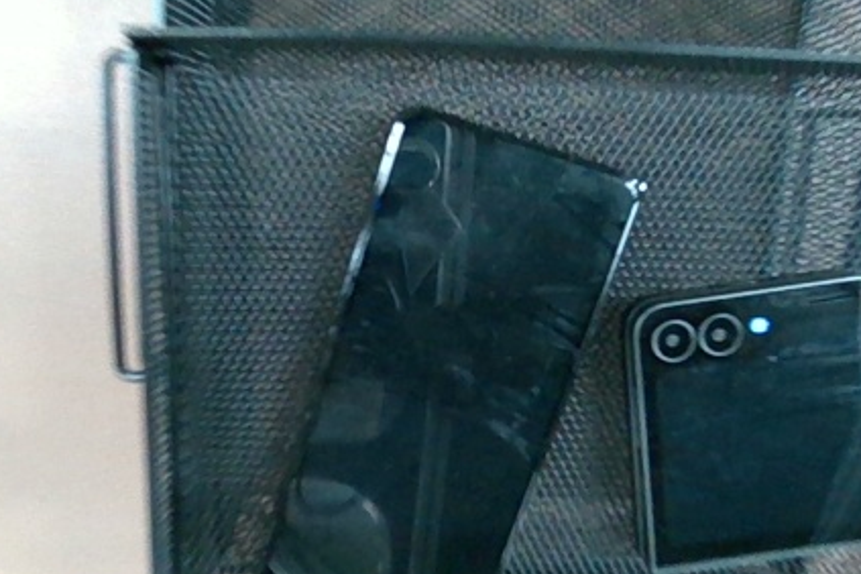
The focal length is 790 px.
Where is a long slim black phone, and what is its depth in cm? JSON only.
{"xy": [448, 381], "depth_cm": 22.0}
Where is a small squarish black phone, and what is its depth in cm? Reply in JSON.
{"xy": [762, 424], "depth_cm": 22.4}
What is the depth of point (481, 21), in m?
0.328
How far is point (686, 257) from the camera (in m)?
0.350
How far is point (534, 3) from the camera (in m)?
0.327
